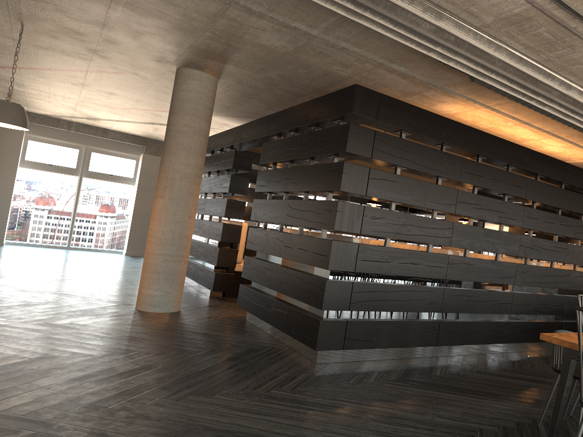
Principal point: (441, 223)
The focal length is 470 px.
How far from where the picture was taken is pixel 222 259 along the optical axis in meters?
7.37

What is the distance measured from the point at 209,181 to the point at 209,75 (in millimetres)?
2699

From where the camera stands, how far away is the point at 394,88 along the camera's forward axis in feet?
18.8

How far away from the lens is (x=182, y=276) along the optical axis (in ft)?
20.1

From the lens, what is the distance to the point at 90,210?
39.7 ft

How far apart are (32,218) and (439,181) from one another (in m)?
11.4

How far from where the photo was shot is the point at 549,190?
6.66m

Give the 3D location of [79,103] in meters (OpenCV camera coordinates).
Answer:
(-6.97, -2.31, 9.11)

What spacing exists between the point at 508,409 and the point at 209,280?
553 cm

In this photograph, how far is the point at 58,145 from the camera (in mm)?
11641

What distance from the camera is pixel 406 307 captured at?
5.16 meters

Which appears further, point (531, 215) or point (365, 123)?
point (531, 215)

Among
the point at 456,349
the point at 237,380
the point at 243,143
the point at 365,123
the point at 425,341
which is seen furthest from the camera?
the point at 243,143

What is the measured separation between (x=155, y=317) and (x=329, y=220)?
8.99ft

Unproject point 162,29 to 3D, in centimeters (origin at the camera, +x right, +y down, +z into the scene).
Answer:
(-287, -199, 486)

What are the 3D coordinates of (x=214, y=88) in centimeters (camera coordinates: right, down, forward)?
(-301, -179, 628)

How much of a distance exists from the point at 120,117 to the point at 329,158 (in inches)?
297

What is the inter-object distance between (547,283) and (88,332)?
537 cm

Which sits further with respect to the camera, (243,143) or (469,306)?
(243,143)

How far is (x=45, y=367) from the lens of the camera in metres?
3.50

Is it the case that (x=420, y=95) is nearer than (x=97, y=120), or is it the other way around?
(x=420, y=95)

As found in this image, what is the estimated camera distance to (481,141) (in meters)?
5.77

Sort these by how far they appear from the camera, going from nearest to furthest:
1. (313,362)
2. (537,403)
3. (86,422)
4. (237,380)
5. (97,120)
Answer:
(86,422)
(237,380)
(537,403)
(313,362)
(97,120)
